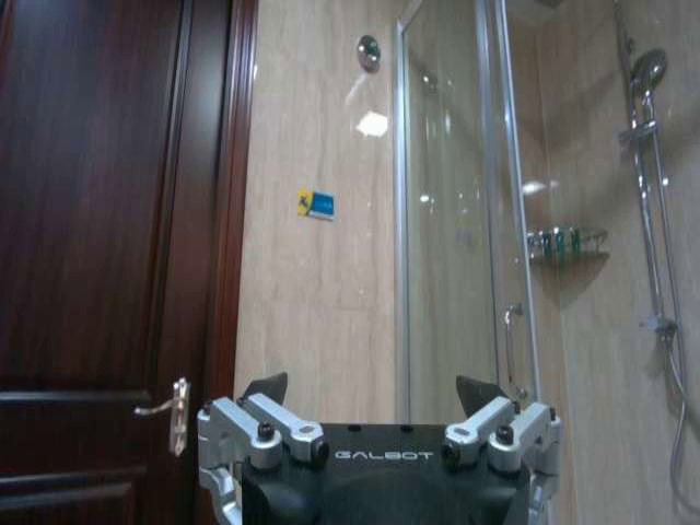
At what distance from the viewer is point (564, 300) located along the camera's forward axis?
1497mm

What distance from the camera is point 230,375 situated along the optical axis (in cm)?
87.4

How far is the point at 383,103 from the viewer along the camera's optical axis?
4.101 feet

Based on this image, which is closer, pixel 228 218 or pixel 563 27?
pixel 228 218

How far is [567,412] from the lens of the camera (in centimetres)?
140.2

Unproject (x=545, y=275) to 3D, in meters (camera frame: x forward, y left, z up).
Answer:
(1.495, -0.781, -0.029)

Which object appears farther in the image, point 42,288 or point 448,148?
point 448,148

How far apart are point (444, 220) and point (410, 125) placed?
0.30 metres

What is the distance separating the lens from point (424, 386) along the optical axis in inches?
42.56

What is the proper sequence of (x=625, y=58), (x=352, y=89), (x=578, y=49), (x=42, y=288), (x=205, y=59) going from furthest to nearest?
(x=578, y=49) → (x=625, y=58) → (x=352, y=89) → (x=205, y=59) → (x=42, y=288)

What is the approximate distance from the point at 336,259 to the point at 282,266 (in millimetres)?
164

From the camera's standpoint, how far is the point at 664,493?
1138 mm

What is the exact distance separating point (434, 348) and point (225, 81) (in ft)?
2.86

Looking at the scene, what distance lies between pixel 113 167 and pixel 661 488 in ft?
5.86

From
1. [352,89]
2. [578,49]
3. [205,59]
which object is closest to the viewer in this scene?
[205,59]

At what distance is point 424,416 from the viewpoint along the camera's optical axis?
3.471 ft

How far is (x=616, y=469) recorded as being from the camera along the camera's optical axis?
1.25 metres

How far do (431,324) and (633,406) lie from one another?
31.16 inches

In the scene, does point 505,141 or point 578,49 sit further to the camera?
point 578,49

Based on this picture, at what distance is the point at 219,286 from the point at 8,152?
1.791 ft

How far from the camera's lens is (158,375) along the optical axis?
0.90 metres

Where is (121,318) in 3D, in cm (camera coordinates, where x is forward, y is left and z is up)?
(88.7, 59.4, -10.0)

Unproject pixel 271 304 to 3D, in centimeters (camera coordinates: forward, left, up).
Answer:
(96.7, 23.5, -7.9)
